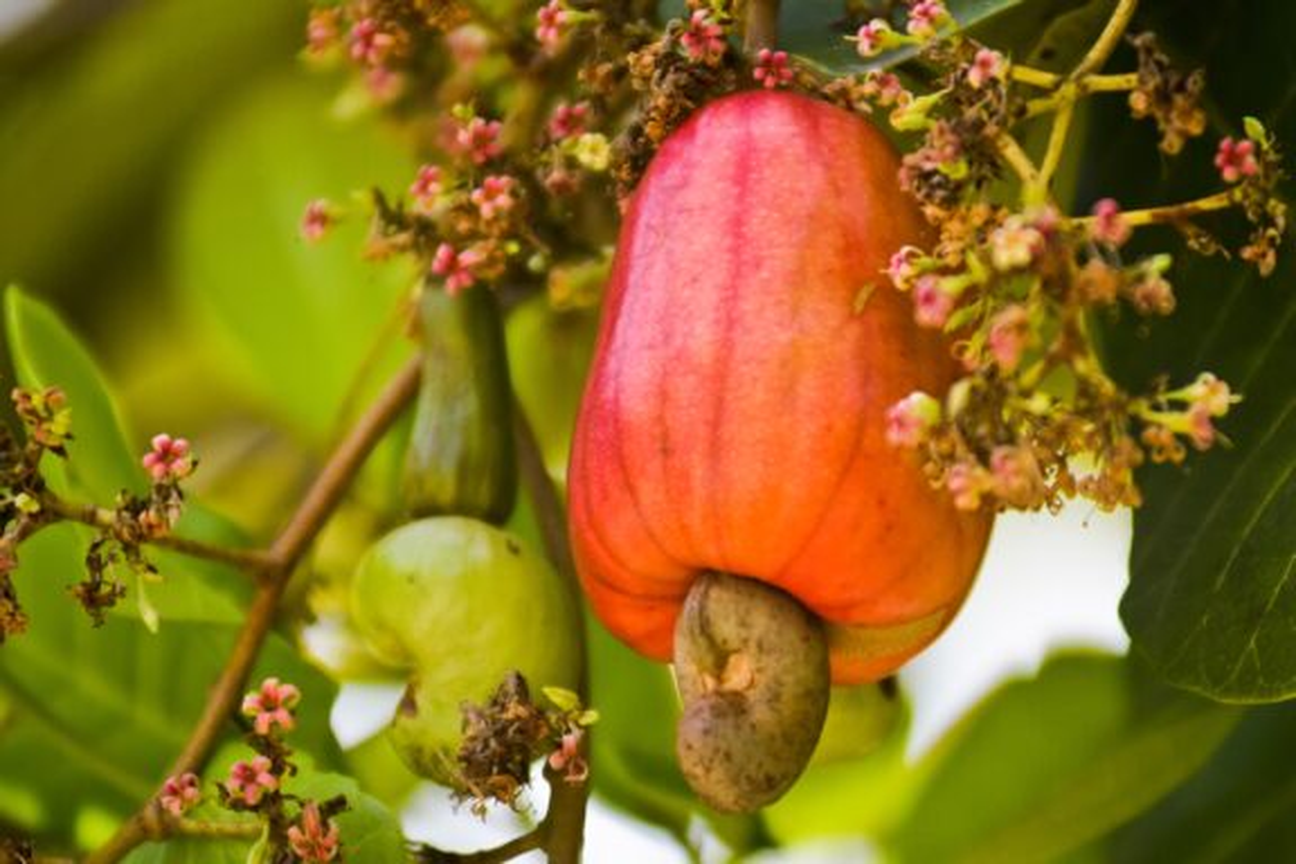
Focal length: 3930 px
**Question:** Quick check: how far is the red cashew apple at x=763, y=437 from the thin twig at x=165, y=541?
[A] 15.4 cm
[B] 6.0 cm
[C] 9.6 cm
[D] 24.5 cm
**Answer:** [C]

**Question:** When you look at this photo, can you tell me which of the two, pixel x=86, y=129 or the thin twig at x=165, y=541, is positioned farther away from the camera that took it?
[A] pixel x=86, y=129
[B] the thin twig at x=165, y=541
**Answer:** [A]

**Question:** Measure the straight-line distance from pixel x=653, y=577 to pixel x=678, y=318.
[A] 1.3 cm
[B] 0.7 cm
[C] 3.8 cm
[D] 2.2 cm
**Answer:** [C]

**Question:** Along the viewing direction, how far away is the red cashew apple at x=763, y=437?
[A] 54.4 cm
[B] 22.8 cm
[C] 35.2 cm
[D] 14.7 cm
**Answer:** [A]

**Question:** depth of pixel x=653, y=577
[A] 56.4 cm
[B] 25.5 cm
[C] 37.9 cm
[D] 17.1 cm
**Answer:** [A]

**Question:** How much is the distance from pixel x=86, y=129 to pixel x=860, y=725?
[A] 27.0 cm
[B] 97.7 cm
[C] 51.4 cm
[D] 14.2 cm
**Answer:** [A]

